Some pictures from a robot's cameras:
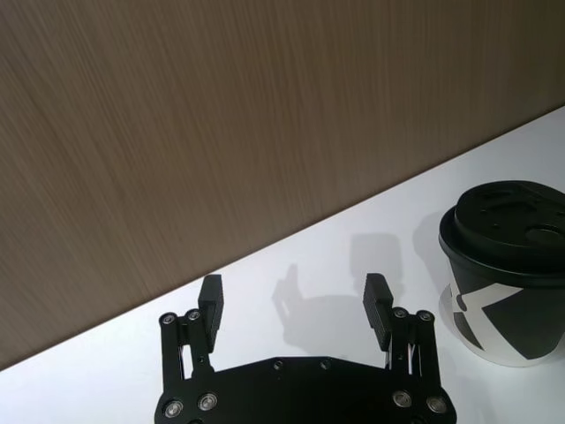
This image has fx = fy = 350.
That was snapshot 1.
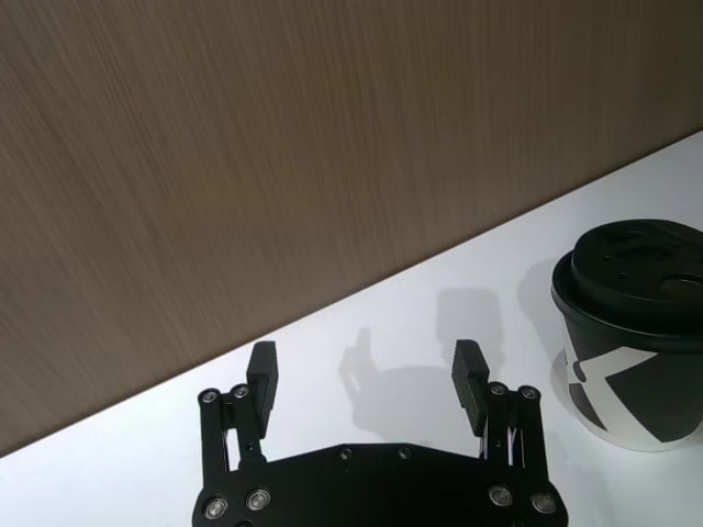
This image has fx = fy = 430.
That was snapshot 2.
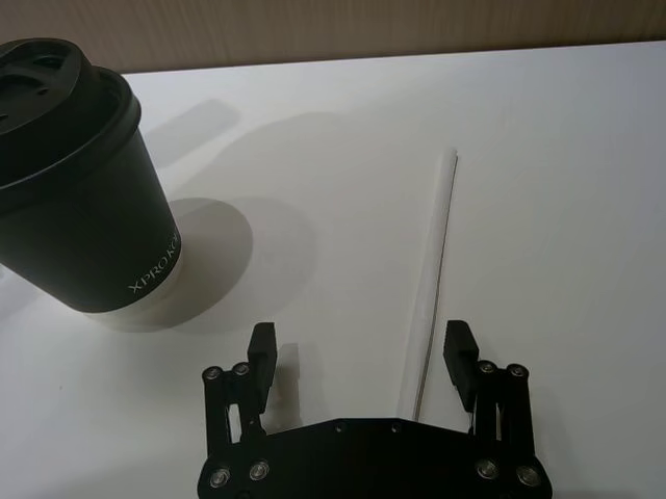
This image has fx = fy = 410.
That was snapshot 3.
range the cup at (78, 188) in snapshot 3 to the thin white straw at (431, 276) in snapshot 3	0.155 m
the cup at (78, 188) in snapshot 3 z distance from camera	0.139 m
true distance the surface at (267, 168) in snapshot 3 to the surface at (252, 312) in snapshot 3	0.109 m
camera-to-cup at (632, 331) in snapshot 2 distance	0.186 m
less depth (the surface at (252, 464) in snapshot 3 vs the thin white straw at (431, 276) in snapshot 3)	the surface at (252, 464) in snapshot 3
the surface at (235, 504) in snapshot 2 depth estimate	0.104 m
